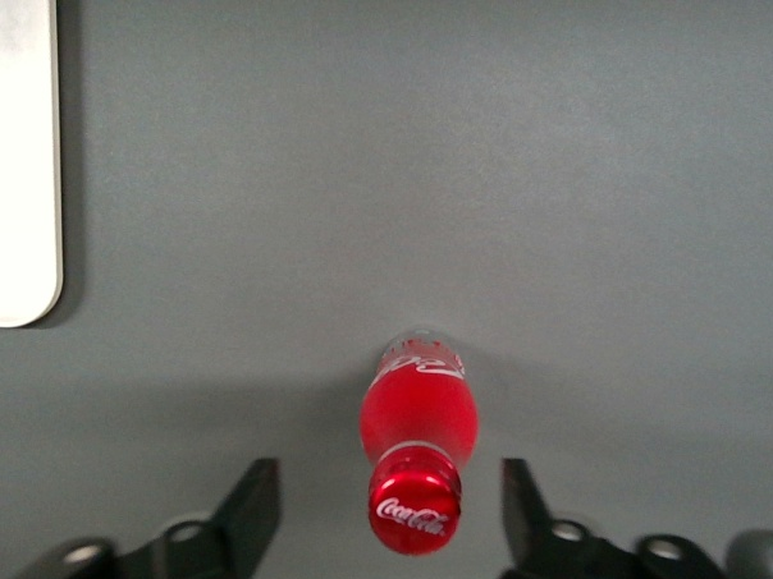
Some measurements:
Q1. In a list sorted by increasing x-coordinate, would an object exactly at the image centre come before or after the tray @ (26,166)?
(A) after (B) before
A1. A

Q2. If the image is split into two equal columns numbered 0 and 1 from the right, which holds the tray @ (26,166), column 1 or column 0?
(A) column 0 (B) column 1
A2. B

